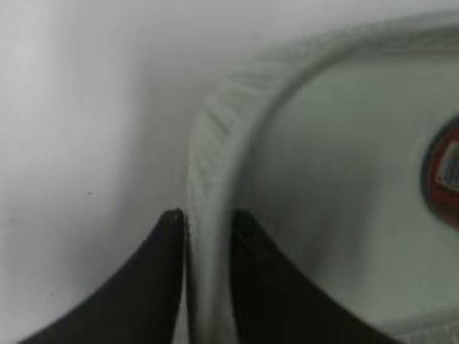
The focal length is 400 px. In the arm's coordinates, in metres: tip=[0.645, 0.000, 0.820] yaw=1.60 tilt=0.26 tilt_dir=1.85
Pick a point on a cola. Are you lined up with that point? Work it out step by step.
Cola: pixel (444, 172)
Spot straight below the gripper: (181, 190)
Gap right in the picture ≈ 0.111 m
Gap up in the picture ≈ 0.003 m
Picture right, in the arm's axes = (cos(yaw), sin(yaw)) = (cos(1.60), sin(1.60)) = (-0.029, 1.000)
Picture up, in the arm's axes = (-sin(yaw), cos(yaw)) = (-1.000, -0.029)
Move = gap right × picture right + gap up × picture up = 0.111 × (-0.029, 1.000) + 0.003 × (-1.000, -0.029) = (-0.006, 0.111) m
New position = tip + move = (0.645, 0.000) + (-0.006, 0.111) = (0.639, 0.111) m
Length of the move = √((-0.006)² + 0.111²) = 0.111 m
Lined up (within 0.02 m)? 0.111 ≥ 0.02, so no
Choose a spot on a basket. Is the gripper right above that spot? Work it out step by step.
Basket: pixel (214, 148)
Spot straight below the gripper: (181, 190)
Gap right in the picture ≈ 0.013 m
Gap up in the picture ≈ 0.017 m
Picture right, in the arm's axes = (cos(yaw), sin(yaw)) = (cos(1.60), sin(1.60)) = (-0.029, 1.000)
Picture up, in the arm's axes = (-sin(yaw), cos(yaw)) = (-1.000, -0.029)
Move = gap right × picture right + gap up × picture up = 0.013 × (-0.029, 1.000) + 0.017 × (-1.000, -0.029) = (-0.017, 0.013) m
New position = tip + move = (0.645, 0.000) + (-0.017, 0.013) = (0.628, 0.013) m
Length of the move = √((-0.017)² + 0.013²) = 0.021 m
Lined up (within 0.02 m)? 0.021 ≥ 0.02, so no
